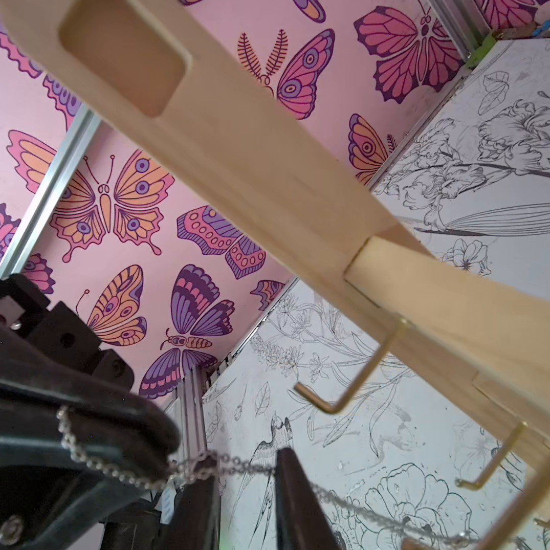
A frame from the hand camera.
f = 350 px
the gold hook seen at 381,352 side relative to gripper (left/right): Right.
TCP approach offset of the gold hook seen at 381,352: 0.3 in.
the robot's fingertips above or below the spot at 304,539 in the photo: Above.
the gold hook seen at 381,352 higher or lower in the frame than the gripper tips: Higher.
